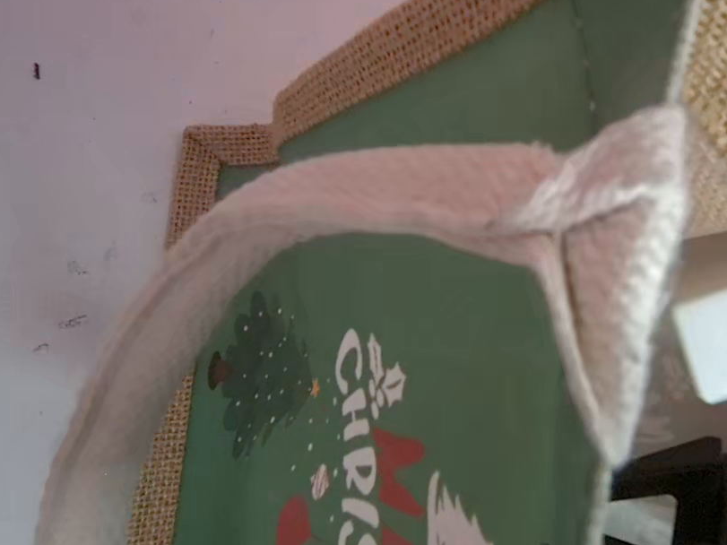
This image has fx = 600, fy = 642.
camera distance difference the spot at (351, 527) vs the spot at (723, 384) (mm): 31
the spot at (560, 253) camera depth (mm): 70
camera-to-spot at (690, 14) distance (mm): 65
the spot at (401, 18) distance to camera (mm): 129
